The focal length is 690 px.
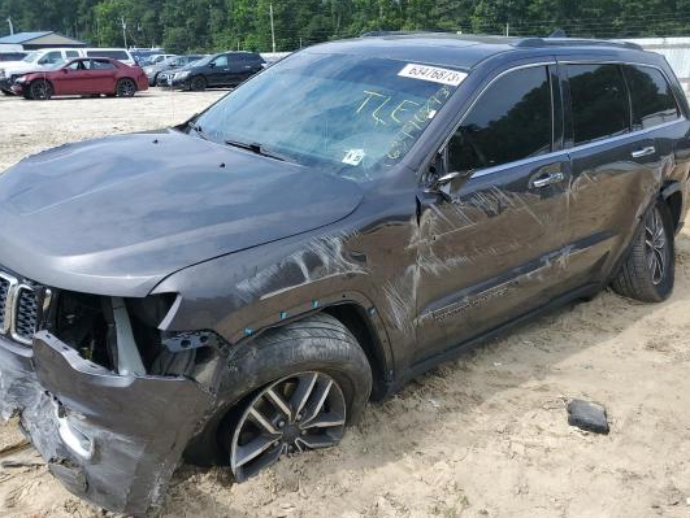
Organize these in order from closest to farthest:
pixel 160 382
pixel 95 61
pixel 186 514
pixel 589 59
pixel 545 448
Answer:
pixel 160 382
pixel 186 514
pixel 545 448
pixel 589 59
pixel 95 61

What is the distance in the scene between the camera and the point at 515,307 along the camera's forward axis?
12.7 feet

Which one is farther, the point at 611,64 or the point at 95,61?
the point at 95,61

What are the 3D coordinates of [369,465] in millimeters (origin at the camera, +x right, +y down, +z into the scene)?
(110, 930, 3146)

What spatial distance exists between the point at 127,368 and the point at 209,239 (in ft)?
1.75

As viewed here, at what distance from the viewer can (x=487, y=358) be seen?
422 centimetres

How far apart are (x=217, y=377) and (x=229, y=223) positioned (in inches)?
22.7

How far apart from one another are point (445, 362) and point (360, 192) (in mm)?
1254

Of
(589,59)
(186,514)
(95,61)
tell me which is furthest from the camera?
(95,61)

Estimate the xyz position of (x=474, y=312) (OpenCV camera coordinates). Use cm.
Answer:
(67, 27, 359)

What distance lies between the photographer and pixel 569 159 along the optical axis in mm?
3958

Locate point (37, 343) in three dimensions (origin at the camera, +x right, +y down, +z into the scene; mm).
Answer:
(-1035, 284, 2301)

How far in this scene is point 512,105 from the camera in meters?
3.65

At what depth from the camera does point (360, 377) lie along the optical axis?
302 centimetres

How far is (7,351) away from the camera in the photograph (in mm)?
2507

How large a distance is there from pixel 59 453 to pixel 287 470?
1.01 metres

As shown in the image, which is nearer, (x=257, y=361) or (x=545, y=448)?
(x=257, y=361)

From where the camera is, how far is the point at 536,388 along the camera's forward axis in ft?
12.9

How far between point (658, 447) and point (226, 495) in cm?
210

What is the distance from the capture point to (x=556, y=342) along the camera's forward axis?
4507mm

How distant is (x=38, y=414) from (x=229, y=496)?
855 mm

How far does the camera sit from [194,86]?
86.5ft

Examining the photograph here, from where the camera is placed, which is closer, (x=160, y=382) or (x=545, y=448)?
(x=160, y=382)
